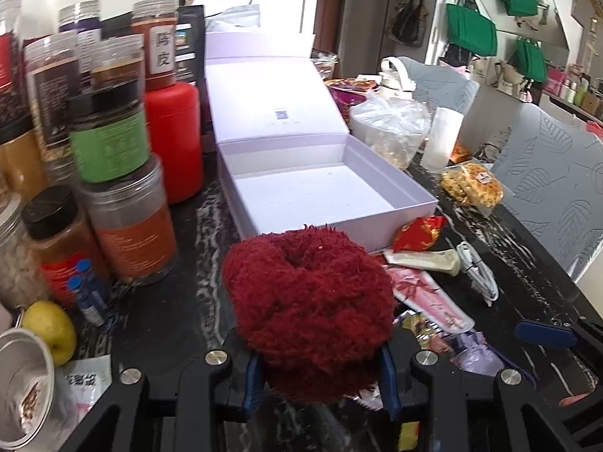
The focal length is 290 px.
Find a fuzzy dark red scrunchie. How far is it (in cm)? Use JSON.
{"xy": [312, 300], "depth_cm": 8.2}
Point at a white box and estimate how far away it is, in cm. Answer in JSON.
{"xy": [294, 168], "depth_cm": 46.7}
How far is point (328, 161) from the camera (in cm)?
49.6
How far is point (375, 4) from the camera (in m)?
2.574
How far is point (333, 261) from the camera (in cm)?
9.8
